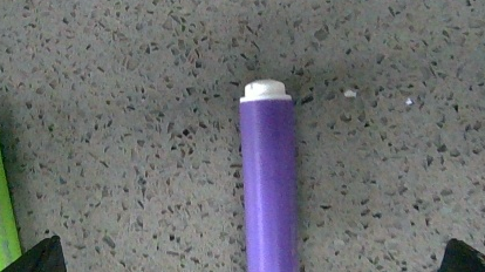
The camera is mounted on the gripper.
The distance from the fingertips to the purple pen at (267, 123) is 0.044 m.
